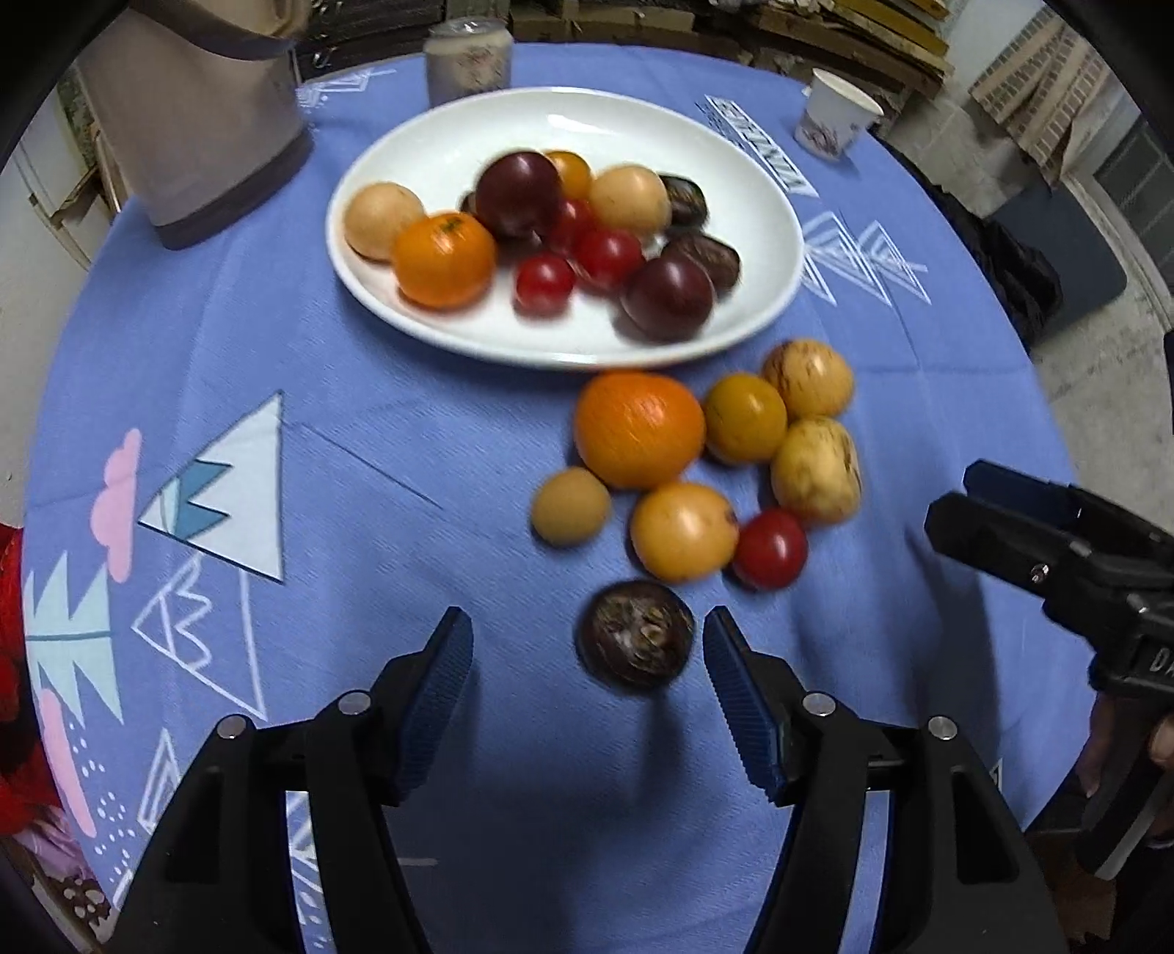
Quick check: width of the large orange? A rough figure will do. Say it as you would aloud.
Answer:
forty-seven millimetres
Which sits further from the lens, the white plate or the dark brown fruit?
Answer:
the white plate
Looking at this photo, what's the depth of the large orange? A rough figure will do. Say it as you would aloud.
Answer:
one hundred forty-seven millimetres
